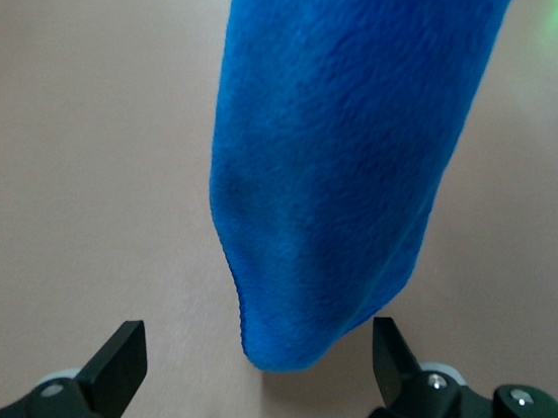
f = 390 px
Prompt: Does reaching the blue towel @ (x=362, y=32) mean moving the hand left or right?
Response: right

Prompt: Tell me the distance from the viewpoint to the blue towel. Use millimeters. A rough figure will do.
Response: 87

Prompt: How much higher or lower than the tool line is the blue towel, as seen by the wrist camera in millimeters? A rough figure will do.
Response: up 101

